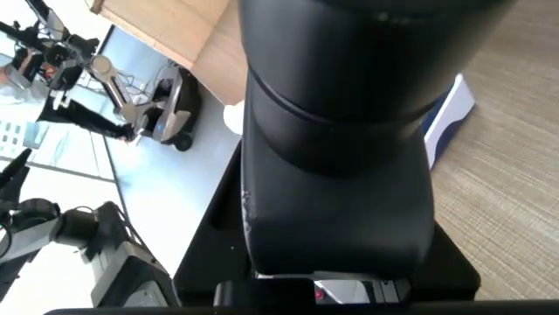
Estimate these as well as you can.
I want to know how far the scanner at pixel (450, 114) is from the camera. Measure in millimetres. 304 millimetres or so.
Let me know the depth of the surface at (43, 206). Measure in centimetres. About 60.4 centimetres.
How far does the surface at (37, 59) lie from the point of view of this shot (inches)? The depth is 56.2 inches.
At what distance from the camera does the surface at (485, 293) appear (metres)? 0.271 metres.
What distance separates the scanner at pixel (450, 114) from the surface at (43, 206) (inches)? Close to 30.3 inches.
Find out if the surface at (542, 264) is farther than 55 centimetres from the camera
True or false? False
